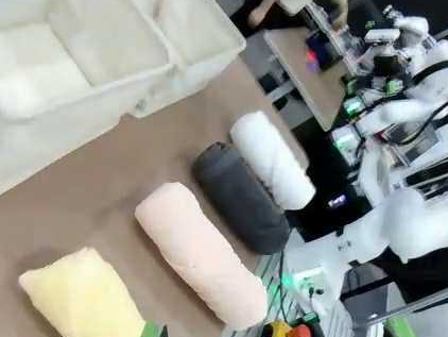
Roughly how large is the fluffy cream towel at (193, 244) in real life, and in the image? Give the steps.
Physical size ≈ 21.3 cm
Opposite edges: (153, 193), (255, 323)
Apparent size = √((255 - 153)² + (323 - 193)²) = 165 px
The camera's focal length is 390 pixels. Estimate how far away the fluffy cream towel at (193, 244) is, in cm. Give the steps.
Depth = focal length · physical size / apparent size = 390 · 21.3 / 165 = 50.3 cm
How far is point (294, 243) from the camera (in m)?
1.099
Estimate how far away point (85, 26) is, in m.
0.445
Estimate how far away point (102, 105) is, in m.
0.355
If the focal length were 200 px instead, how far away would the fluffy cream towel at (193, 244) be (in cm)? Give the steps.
Depth = focal length · physical size / apparent size = 200 · 21.3 / 165 = 25.8 cm
